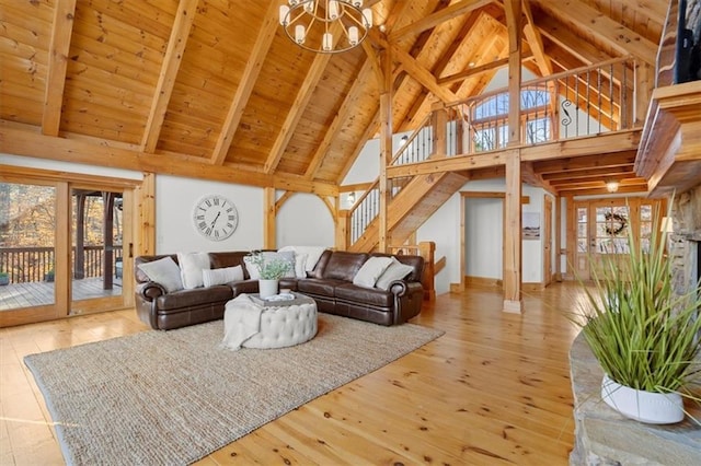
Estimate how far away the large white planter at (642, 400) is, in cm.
129.0
